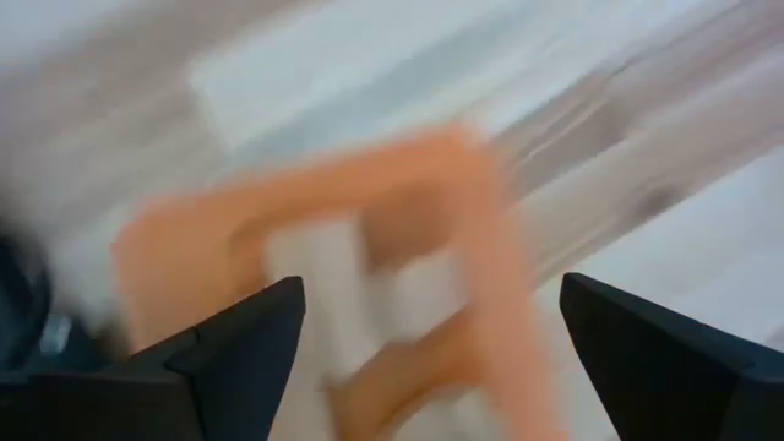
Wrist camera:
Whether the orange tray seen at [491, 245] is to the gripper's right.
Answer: yes
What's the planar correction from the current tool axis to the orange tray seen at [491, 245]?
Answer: right by 0.038 metres, down by 0.024 metres
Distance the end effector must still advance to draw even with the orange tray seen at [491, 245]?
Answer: 0.090 metres
